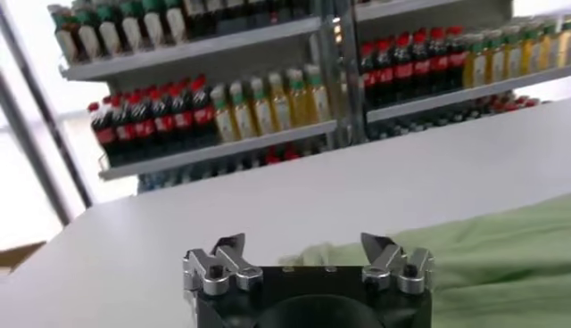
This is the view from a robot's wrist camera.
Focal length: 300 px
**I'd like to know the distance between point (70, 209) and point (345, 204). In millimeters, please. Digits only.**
2016

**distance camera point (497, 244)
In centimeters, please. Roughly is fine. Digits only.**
26

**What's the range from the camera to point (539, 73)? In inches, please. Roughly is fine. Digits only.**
44

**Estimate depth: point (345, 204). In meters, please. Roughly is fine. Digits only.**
0.40

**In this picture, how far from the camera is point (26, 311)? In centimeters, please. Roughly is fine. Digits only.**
32

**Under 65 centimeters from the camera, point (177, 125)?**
no

